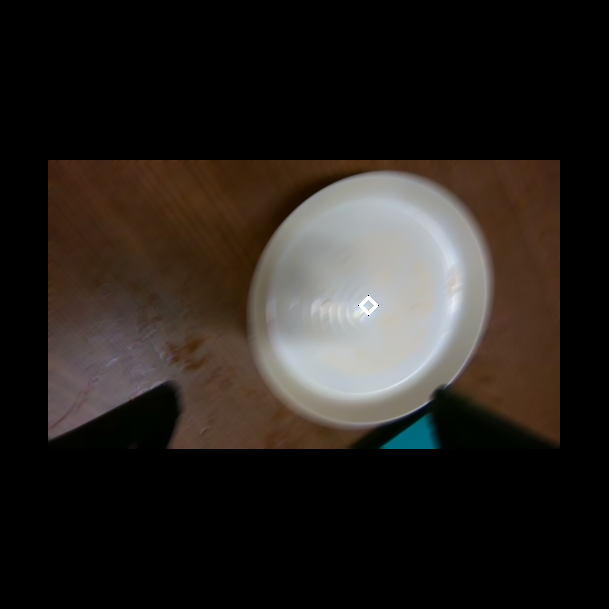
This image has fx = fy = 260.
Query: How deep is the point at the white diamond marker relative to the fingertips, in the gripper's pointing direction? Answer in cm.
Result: The remaining forward travel before the fingers are even with the point at the white diamond marker is 12.4 cm.
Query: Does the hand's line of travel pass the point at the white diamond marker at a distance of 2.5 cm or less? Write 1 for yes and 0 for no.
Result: 0
